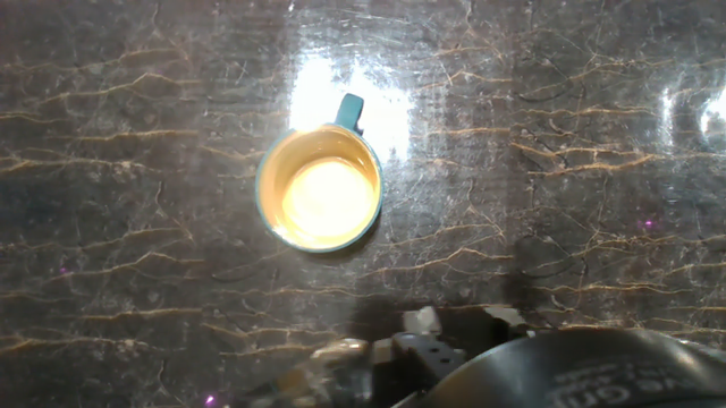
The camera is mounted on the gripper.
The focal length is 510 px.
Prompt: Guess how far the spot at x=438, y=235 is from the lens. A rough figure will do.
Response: Around 429 mm

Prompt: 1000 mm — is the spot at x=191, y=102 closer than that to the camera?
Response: Yes

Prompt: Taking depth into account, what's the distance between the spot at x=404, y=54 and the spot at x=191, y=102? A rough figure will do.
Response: Around 180 mm

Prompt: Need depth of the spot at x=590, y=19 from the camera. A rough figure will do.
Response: Around 430 mm

